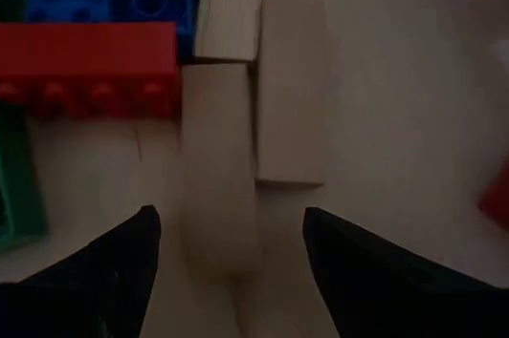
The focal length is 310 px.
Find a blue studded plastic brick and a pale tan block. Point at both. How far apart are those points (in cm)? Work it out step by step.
Blue studded plastic brick: pixel (50, 8), depth ≈ 11.5 cm
Pale tan block: pixel (218, 212), depth ≈ 10.9 cm
Difference across the image ≈ 9.8 cm
Depth difference = 11.5 - 10.9 = 0.6 cm
Total distance = √(difference across the image² + depth difference²) = √(9.8² + 0.6²) = 9.8 cm
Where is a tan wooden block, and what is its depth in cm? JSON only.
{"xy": [229, 11], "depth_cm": 12.0}
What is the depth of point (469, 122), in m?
0.13
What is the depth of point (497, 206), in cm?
11.5
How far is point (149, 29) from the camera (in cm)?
10.0
